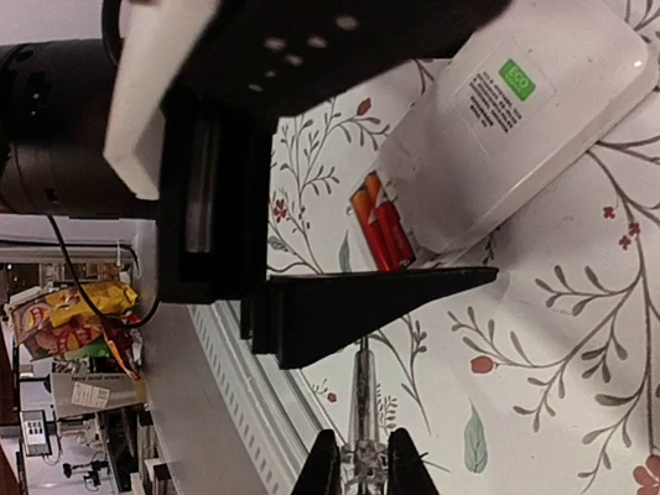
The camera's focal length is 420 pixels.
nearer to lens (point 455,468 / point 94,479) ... Point 455,468
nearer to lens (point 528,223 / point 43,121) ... Point 43,121
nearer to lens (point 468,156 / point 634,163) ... Point 634,163
